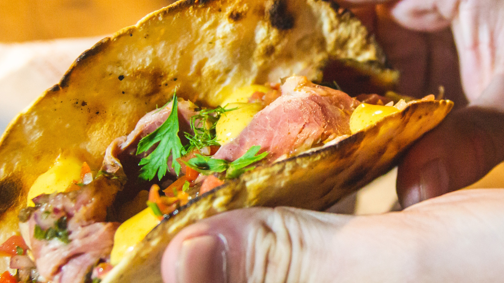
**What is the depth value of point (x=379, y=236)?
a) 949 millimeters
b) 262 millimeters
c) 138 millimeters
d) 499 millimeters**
b)

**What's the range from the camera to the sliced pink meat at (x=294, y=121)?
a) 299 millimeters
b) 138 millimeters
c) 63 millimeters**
a)

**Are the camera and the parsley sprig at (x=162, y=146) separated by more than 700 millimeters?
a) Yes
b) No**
b)

